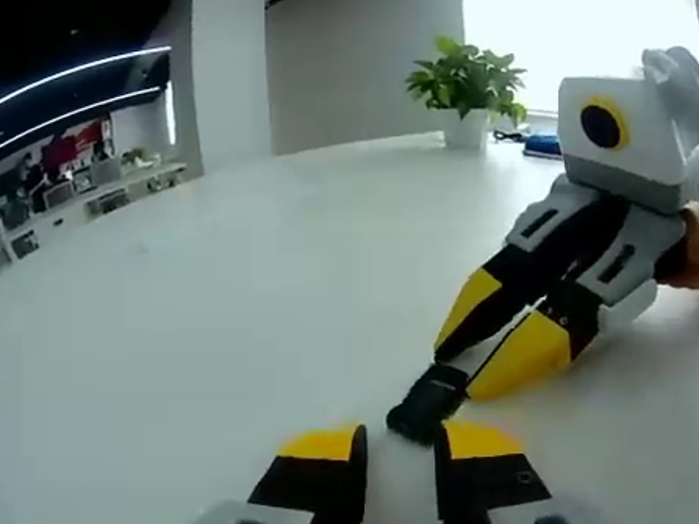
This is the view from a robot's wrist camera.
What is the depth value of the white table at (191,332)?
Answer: 21.5 cm
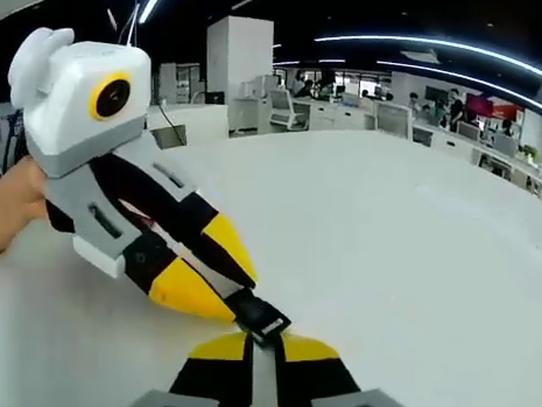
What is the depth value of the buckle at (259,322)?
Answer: 13.0 cm
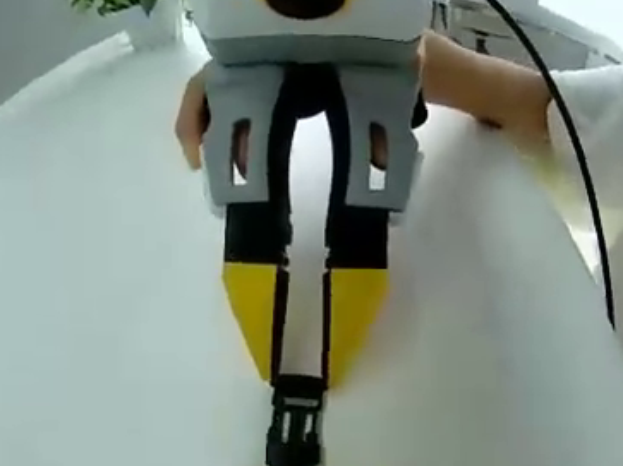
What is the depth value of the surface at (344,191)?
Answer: 13.8 cm
